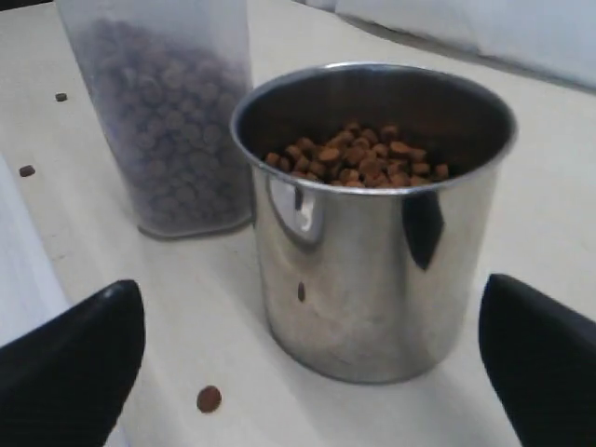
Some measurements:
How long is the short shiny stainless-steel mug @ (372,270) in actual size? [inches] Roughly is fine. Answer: 4 inches
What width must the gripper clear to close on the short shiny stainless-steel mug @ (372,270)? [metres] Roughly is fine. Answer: 0.07 metres
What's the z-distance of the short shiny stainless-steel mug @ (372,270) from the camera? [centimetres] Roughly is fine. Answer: 12 centimetres
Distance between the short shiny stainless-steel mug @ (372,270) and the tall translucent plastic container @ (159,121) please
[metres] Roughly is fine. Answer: 0.11 metres
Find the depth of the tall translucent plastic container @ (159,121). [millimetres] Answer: 180 millimetres
